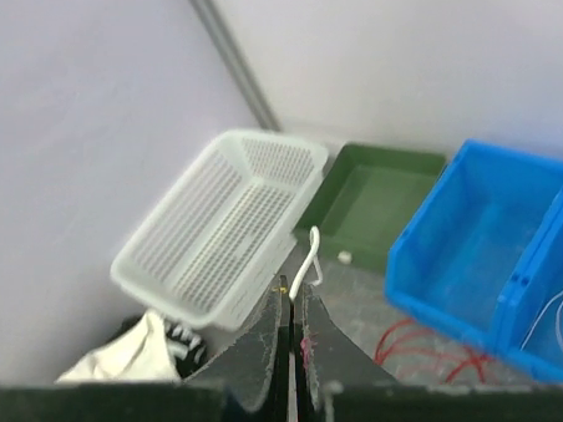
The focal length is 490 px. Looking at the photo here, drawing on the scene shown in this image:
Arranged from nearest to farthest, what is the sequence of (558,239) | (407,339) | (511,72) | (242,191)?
(558,239) → (511,72) → (407,339) → (242,191)

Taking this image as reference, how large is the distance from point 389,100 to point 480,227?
239 millimetres

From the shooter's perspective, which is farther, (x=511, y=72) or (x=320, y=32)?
(x=320, y=32)

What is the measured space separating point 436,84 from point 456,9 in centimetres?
12.4

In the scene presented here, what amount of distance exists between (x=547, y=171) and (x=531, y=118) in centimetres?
8.0

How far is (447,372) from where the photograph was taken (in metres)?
0.59

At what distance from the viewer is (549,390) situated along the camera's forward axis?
33 mm

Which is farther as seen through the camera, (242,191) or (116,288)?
(242,191)

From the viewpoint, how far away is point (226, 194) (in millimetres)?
938

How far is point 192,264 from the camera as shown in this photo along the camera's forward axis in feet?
2.90

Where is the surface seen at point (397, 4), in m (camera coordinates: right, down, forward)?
(0.147, -0.260, 0.613)

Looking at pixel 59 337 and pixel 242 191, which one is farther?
pixel 242 191

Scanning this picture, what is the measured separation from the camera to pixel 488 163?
65.5 cm

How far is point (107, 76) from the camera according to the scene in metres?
0.74

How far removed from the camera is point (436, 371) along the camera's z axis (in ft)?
1.96

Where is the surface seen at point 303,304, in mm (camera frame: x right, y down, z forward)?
(6, 24, 122)

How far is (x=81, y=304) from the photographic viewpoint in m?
0.80

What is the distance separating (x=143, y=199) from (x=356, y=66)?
0.42 m

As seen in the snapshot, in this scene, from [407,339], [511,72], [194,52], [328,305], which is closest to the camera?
[511,72]

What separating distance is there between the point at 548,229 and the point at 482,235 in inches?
5.98

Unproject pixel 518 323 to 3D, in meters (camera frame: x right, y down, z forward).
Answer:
(0.263, 0.124, 0.523)

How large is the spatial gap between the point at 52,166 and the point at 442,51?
1.846 ft

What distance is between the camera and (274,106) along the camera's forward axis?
0.96 metres
